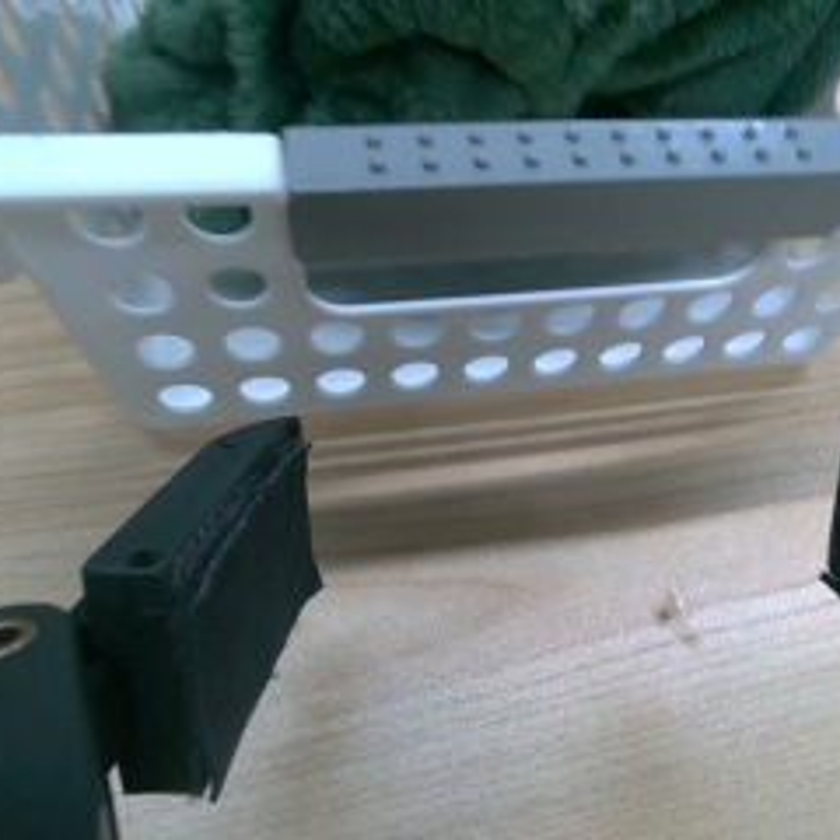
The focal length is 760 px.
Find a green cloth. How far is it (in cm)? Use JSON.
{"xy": [250, 64], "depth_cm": 13.5}
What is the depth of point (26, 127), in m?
0.121
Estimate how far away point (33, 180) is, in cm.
8.5
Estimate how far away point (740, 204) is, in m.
0.107
